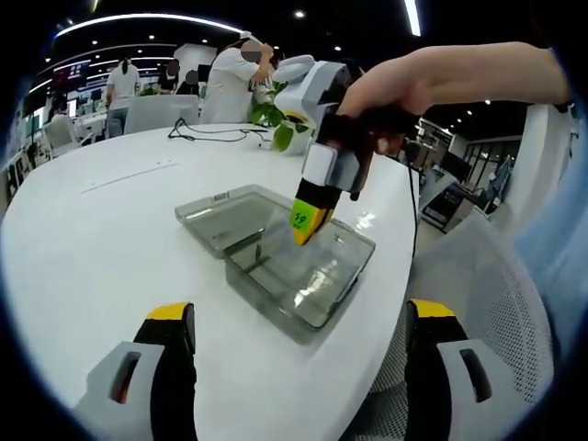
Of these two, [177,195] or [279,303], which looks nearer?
[279,303]

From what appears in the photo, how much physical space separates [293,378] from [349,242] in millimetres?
191

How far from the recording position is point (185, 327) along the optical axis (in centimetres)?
7.0

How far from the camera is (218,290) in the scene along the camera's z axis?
0.604 feet

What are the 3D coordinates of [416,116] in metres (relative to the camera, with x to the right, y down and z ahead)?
(0.111, -0.097, 0.139)

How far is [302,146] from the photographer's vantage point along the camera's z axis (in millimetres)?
707

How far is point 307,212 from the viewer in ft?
0.548

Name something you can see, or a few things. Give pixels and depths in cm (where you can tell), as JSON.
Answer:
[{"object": "green sticker", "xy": [301, 219], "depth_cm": 17.3}, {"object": "white mesh chair", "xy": [478, 293]}]

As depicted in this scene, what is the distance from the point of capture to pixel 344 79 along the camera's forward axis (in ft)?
0.471

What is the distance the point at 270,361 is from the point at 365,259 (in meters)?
0.155

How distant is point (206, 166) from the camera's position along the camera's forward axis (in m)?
0.441

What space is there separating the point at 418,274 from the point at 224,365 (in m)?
0.331

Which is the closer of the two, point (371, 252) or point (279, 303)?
point (279, 303)

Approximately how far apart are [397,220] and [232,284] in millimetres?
422

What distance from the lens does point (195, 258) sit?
209 mm

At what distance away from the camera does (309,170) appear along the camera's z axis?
0.152 metres

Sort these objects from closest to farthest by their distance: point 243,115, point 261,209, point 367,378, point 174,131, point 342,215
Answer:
point 367,378 < point 261,209 < point 342,215 < point 174,131 < point 243,115

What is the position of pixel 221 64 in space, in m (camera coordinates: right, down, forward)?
(-0.455, -0.914, 0.805)
